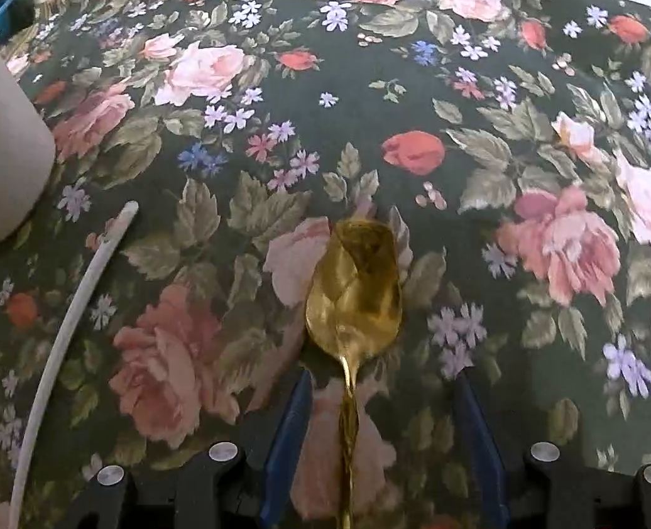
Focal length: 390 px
which of pixel <573, 227> and pixel <347, 117> does the camera see from farther away
[A] pixel <573, 227>
[B] pixel <347, 117>

B

What is the depth value of pixel <276, 418>? Roughly is fine.

3 inches

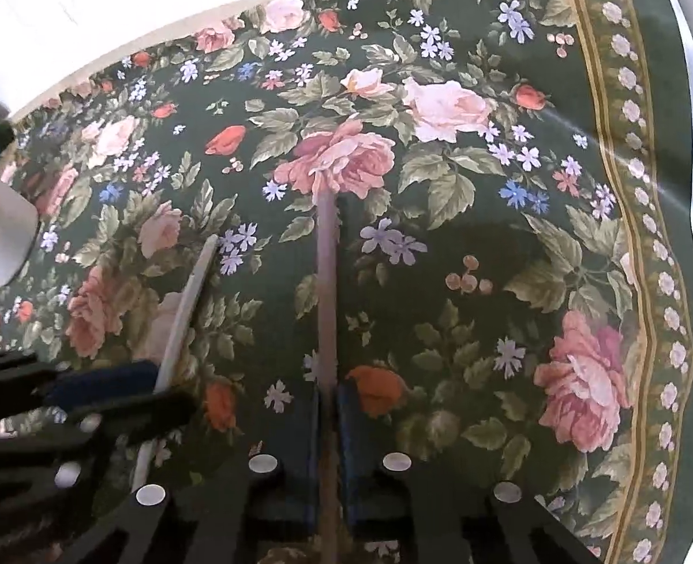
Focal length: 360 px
which of pixel <386, 13> and pixel <401, 469> does the camera see from farther away
[A] pixel <386, 13>
[B] pixel <401, 469>

A

What is the depth value of pixel <146, 468>?
[A] 5 inches
[B] 2 inches
[C] 3 inches
[D] 8 inches

A

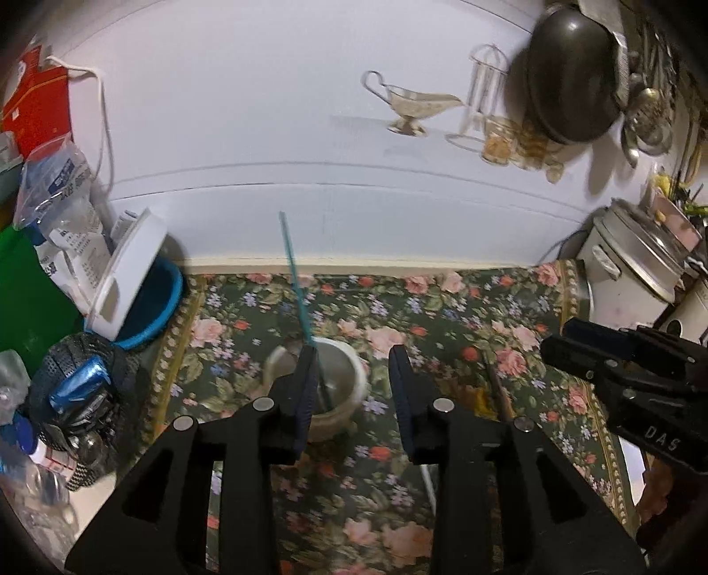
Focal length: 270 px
What is the depth value of pixel <252, 335>?
[A] 7 inches
[B] 14 inches
[C] 30 inches

B

